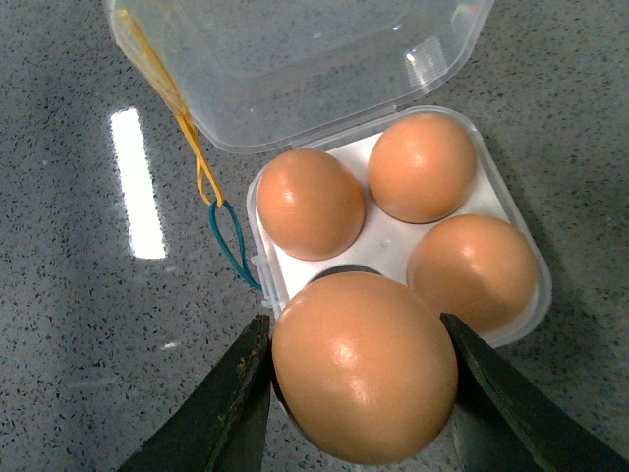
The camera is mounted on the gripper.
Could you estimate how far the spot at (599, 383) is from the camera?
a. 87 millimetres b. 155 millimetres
b.

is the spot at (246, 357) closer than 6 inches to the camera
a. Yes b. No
a.

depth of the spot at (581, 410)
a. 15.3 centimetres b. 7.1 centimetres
a.

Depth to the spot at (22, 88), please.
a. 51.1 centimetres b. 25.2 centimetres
b.

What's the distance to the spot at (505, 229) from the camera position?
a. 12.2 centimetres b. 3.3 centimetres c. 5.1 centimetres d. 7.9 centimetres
a.

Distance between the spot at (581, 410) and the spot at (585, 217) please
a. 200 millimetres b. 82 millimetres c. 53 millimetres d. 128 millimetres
b.

